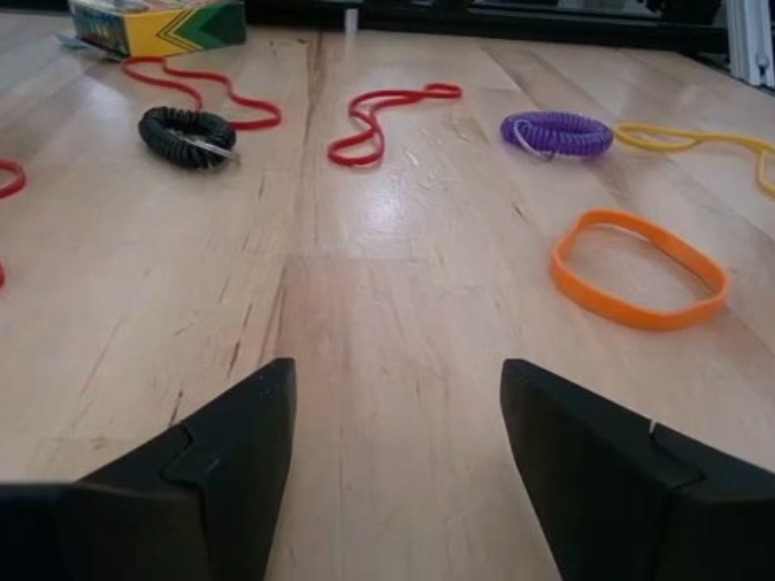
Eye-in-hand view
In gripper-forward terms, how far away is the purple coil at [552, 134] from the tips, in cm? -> 16.8cm in the pointing direction.
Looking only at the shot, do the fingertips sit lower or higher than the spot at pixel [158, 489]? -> The fingertips are higher in the shot.
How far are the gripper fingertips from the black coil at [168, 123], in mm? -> The gap is 189mm.
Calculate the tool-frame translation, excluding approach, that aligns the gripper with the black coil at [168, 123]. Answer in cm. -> The gripper should go 9.6cm to the left and 4.8cm up.
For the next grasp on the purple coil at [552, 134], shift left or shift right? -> Easy: right.
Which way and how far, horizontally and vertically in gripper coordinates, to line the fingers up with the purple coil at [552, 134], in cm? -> Move 8.5cm to the right and 4.3cm up.
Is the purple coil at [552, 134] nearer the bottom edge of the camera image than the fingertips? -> No.
